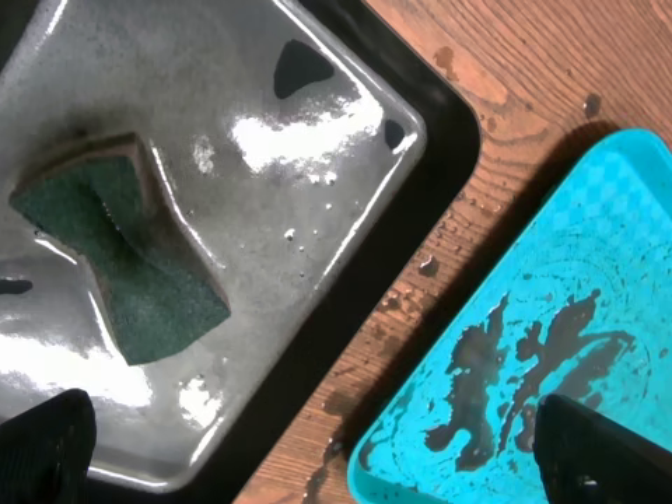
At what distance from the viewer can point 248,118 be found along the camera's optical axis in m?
0.203

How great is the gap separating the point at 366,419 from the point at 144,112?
0.749ft

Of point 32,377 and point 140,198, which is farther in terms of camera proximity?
point 32,377

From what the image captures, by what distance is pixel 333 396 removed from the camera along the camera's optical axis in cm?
28.6

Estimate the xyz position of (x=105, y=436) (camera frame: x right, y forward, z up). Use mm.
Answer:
(-121, 232, -97)

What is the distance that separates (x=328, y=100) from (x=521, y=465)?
0.335 metres

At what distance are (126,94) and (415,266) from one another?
6.96 inches

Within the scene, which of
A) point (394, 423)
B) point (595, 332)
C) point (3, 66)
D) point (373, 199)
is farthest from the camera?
point (595, 332)

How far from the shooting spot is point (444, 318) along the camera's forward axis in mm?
296

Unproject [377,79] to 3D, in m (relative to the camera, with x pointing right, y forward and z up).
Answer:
(0.019, 0.216, 0.082)

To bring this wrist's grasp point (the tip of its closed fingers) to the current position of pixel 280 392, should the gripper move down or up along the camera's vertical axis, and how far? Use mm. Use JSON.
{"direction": "down", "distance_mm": 41}

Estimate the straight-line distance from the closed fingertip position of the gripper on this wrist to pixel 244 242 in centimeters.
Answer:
13.9

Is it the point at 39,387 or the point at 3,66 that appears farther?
the point at 39,387

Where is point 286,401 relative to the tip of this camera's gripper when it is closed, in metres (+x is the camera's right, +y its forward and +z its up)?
(-0.020, 0.139, -0.043)

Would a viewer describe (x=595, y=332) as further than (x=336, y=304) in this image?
Yes

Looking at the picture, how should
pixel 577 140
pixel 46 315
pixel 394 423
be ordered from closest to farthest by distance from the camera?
pixel 46 315 → pixel 577 140 → pixel 394 423

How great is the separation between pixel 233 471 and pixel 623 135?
293mm

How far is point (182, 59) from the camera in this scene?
186 mm

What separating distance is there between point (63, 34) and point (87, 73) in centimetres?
1.5

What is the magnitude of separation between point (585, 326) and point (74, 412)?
13.75 inches

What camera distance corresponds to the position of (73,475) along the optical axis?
3.33 inches

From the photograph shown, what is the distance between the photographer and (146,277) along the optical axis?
0.183m

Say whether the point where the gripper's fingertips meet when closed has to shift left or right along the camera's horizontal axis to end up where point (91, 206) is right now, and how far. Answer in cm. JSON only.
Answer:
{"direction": "left", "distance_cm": 8.7}

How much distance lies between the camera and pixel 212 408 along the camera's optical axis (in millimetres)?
249

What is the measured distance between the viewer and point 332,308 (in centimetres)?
24.0

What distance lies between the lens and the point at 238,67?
0.195 m

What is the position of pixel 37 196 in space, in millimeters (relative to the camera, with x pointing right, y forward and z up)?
(-109, 160, 20)
